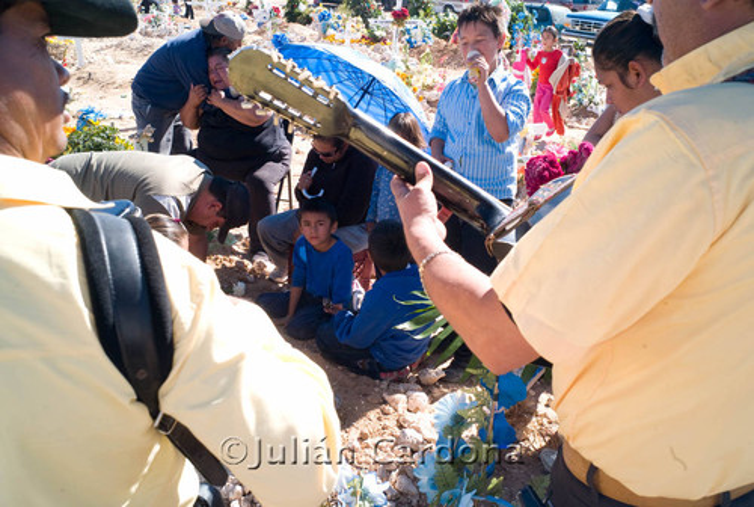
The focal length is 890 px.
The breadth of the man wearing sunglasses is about 0.4 m.
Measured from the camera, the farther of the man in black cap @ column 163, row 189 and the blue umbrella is the blue umbrella.
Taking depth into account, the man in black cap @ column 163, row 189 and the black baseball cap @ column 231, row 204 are 0.4 m apart.
